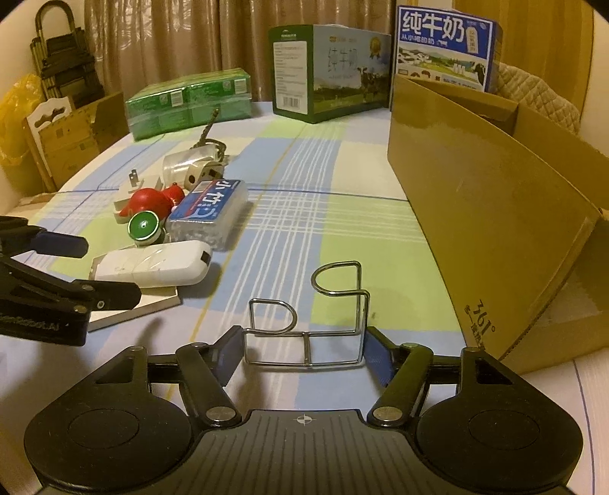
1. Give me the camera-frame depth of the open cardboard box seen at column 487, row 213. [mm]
140 millimetres
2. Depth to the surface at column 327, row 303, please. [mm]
202 millimetres
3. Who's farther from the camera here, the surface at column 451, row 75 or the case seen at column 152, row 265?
the surface at column 451, row 75
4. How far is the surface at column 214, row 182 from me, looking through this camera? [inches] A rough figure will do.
11 inches
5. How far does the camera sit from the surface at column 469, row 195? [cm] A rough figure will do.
16 centimetres
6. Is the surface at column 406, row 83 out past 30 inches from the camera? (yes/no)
no
